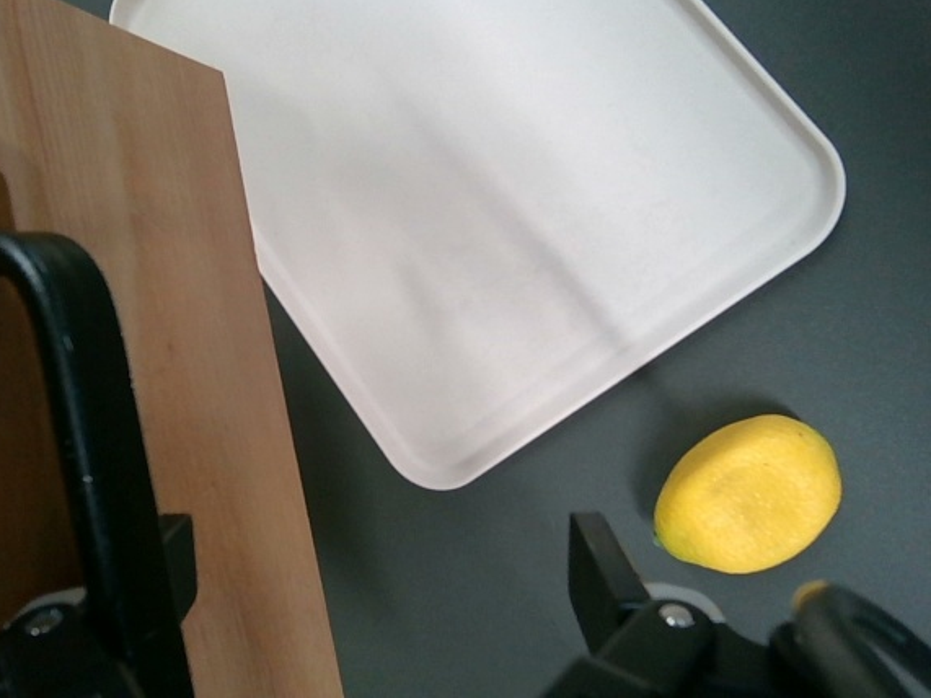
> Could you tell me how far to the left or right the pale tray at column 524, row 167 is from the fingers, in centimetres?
Right: 6.4 centimetres.
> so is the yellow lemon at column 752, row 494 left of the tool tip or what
No.
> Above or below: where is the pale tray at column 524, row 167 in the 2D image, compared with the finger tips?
Above.
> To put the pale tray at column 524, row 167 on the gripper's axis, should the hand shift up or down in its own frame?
Up.
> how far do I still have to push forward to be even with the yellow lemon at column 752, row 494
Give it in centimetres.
10.8 centimetres.
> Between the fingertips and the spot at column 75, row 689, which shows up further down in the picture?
The spot at column 75, row 689.
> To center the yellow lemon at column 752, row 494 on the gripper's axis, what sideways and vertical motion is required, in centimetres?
Right: 15.3 centimetres / down: 4.1 centimetres.
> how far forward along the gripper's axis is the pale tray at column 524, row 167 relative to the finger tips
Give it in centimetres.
18.6 centimetres.
